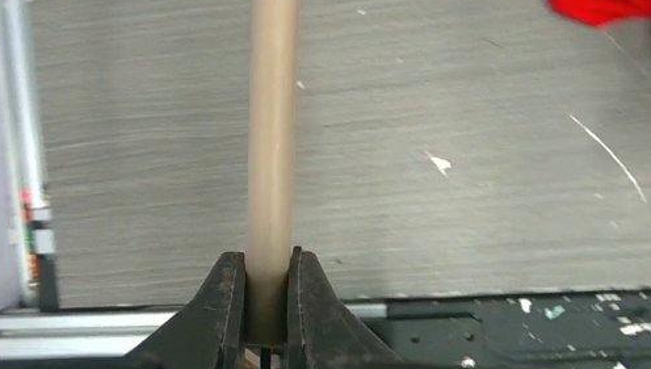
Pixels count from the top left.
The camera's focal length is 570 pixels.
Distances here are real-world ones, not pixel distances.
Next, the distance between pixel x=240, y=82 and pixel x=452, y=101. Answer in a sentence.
Measured in 3D, the distance from pixel x=240, y=82 to pixel x=452, y=101 is 16.0 cm.
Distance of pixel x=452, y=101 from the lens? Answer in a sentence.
Along the camera's viewing axis, pixel x=452, y=101 is 43.0 cm out.
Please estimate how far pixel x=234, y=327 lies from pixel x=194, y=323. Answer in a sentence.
Pixel x=234, y=327 and pixel x=194, y=323 are 0.7 cm apart.
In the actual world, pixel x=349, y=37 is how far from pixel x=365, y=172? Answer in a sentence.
The Euclidean distance from pixel x=349, y=37 to pixel x=365, y=172 measures 10.2 cm.
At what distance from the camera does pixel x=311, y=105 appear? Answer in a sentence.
The camera's distance to pixel x=311, y=105 comes out to 43.8 cm.
